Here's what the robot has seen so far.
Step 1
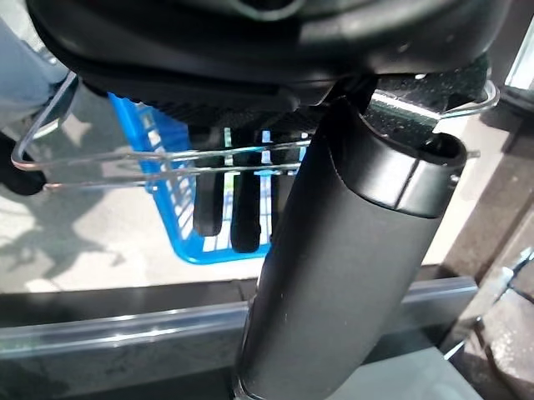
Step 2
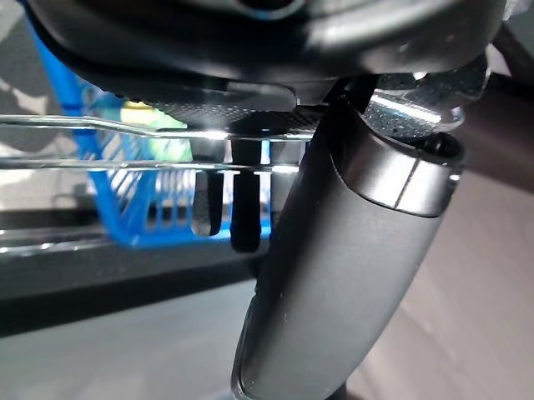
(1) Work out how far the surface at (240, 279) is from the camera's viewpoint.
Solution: 1038 mm
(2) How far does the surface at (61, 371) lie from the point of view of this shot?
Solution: 676 mm
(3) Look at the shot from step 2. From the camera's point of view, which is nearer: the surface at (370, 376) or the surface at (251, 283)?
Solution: the surface at (370, 376)
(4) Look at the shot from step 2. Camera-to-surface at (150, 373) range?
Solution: 739 mm
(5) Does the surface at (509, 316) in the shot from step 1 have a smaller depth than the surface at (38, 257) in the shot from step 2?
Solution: nope
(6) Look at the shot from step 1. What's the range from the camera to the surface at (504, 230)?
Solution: 887 mm
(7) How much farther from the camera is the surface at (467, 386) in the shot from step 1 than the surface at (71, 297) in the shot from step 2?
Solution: 247 mm
